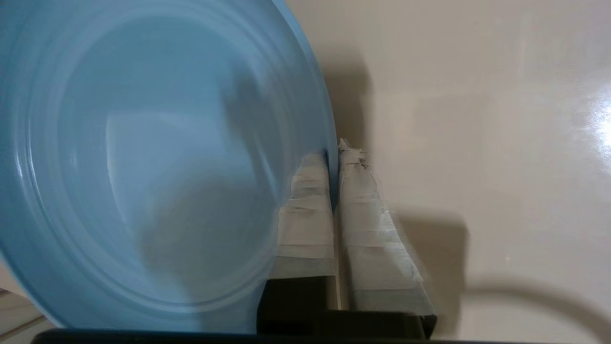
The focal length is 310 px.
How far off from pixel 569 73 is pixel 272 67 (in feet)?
0.38

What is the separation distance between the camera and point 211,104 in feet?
0.54

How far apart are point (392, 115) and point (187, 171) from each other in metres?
0.12

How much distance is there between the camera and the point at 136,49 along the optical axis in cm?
15.9

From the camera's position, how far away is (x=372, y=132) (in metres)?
0.14

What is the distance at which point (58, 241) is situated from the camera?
0.584ft

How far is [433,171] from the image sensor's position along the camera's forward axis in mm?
140

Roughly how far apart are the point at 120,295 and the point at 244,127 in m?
0.13

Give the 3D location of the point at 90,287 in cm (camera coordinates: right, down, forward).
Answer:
(-12.7, 6.8, 18.0)

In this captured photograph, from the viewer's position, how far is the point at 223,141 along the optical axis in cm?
16.8

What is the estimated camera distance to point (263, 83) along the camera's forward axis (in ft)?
0.47

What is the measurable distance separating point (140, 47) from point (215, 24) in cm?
4.6

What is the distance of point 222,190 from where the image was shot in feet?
0.57

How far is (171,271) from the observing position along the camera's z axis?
0.18m

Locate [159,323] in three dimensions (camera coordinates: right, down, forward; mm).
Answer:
(-86, 88, 178)

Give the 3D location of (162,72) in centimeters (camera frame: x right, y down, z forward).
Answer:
(-7.7, -5.3, 16.3)

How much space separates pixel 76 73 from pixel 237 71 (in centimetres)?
9.1

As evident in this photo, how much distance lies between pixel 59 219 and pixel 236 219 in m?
0.11
